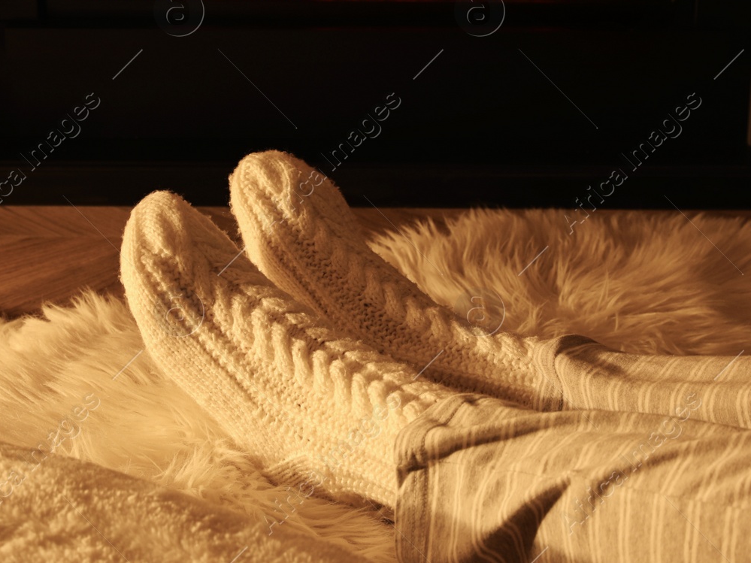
Estimate how far from the lens the knitted sock at (374, 288) is. I need it in inches. Number only. -> 32.1
